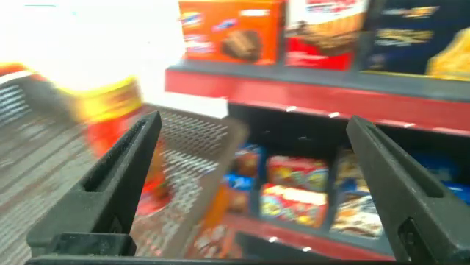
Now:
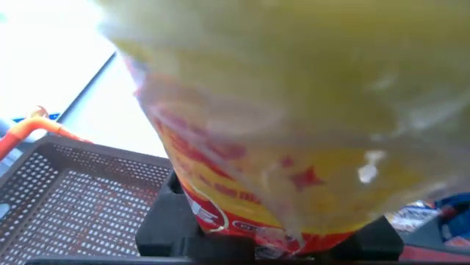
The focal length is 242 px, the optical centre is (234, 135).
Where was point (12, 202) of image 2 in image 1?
out of view
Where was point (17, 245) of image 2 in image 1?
out of view
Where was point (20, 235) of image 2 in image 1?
out of view
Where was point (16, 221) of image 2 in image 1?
out of view
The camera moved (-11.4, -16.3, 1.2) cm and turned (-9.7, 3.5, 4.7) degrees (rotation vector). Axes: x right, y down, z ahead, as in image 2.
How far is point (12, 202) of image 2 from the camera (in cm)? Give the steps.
Same point in image 1: out of view, so can't triangulate
Estimated depth ≈ 43.2 cm
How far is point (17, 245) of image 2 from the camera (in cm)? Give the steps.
Same point in image 1: out of view, so can't triangulate
Estimated depth ≈ 41.5 cm
